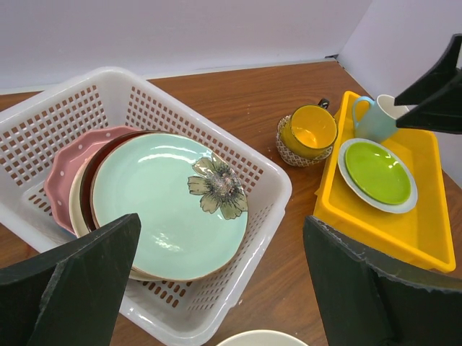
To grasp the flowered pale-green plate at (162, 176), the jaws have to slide left.
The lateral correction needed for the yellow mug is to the right.
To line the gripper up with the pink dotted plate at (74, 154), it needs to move 21.7 cm left.
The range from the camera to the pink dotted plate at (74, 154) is 39.3 cm.
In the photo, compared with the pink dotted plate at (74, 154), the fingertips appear lower.
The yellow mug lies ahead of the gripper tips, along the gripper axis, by 33.8 cm.
